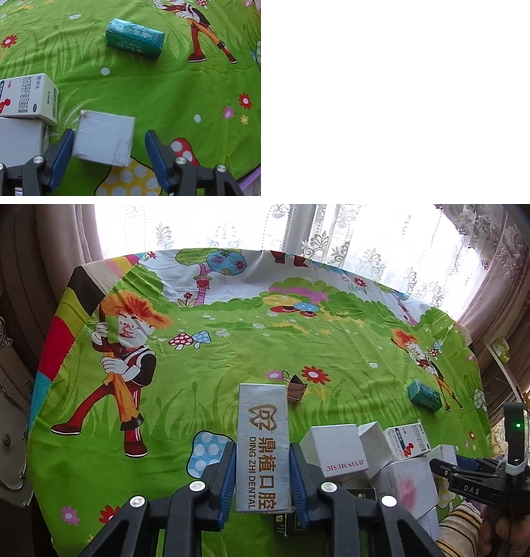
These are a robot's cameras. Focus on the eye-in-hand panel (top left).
1. I'm wondering whether the small white box near (x=104, y=138) is less wide than 5.6 centimeters.
Yes
2. Q: distance between the small white box near (x=104, y=138) and the bench near (x=155, y=92)? Roughly is fine.
8 centimeters
3. Out of the bench near (x=155, y=92) and the small white box near (x=104, y=138), which one is the farther away?
The bench
